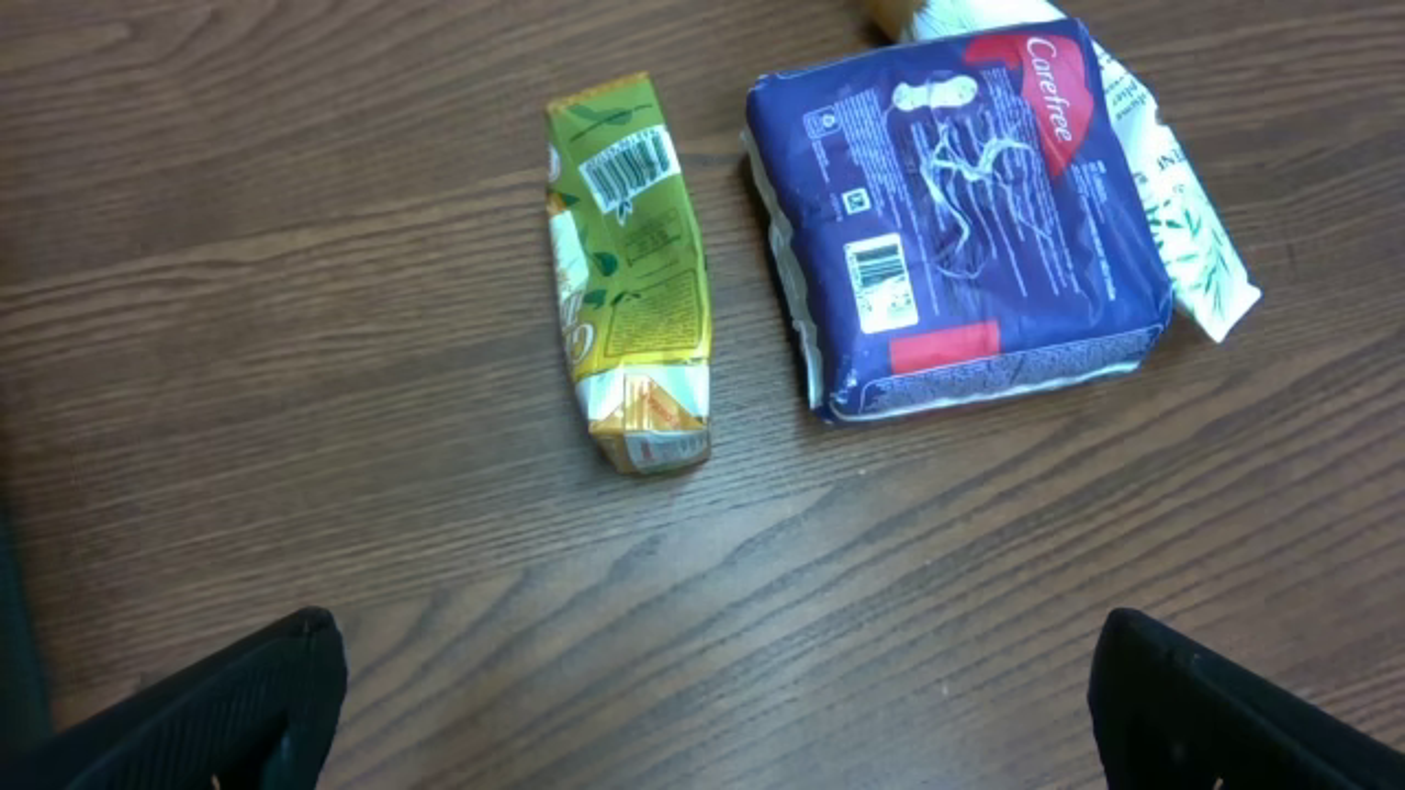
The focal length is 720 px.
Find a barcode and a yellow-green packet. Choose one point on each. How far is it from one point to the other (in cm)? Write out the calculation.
Barcode: pixel (637, 163), depth ≈ 24.3 cm
Yellow-green packet: pixel (626, 240), depth ≈ 25.0 cm
Offset across the image ≈ 2.5 cm
Depth offset = 25.0 − 24.3 = 0.7 cm
Distance = √(offset across the image² + depth offset²) = √(2.5² + 0.7²) = 2.6 cm
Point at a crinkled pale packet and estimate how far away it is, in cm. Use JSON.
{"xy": [1217, 295], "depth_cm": 26.8}
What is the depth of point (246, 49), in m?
0.319
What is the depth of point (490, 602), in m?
0.256
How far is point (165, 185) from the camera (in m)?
0.298
